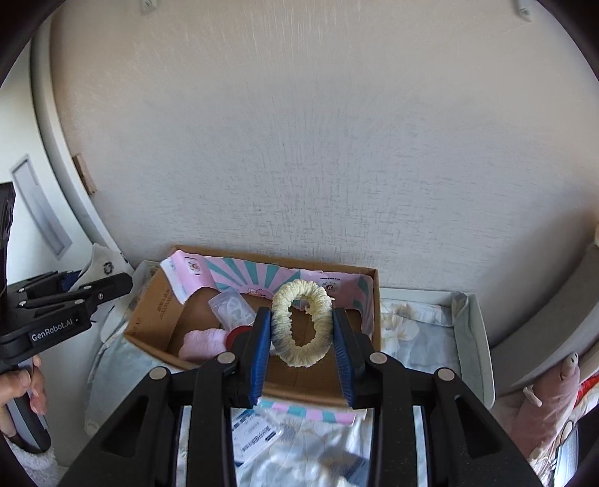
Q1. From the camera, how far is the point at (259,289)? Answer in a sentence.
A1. The depth is 34.1 centimeters.

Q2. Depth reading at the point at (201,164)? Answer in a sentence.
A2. That's 23.2 centimeters.

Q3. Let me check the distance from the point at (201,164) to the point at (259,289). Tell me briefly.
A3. Roughly 19.6 centimeters in a straight line.

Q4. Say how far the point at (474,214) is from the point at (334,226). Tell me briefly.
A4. About 17.7 centimeters, straight-line.

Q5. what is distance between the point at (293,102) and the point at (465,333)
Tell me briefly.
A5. approx 38.7 centimeters

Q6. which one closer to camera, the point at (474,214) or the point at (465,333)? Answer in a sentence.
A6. I'd say the point at (474,214).

